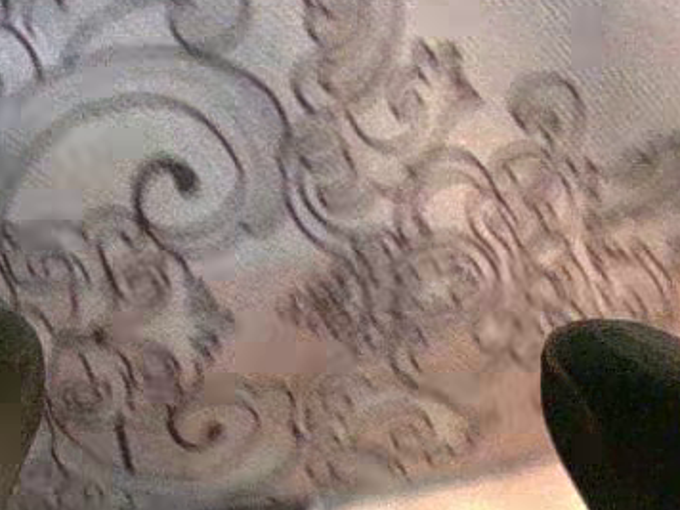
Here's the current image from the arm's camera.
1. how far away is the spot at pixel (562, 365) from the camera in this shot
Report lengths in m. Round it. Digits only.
0.10
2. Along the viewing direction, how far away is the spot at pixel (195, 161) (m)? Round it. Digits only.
0.20
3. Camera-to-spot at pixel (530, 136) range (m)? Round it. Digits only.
0.23
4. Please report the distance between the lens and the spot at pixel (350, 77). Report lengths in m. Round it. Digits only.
0.20
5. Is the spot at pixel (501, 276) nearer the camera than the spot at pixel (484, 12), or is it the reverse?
spot at pixel (484, 12)
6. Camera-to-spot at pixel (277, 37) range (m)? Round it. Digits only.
0.19
